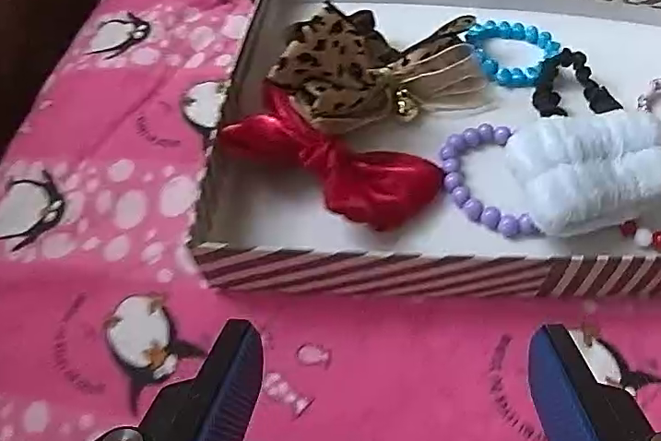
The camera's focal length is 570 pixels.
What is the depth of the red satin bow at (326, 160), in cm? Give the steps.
Real size ≈ 9.7 cm
Endpoints: (242, 119), (423, 207)
Apparent size = √((423 - 242)² + (207 - 119)²) = 201 px
Depth = focal length × real size / apparent size = 570 × 9.7 / 201 = 27.5 cm
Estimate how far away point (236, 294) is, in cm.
24.3
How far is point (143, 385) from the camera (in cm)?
21.3
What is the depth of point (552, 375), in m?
0.103
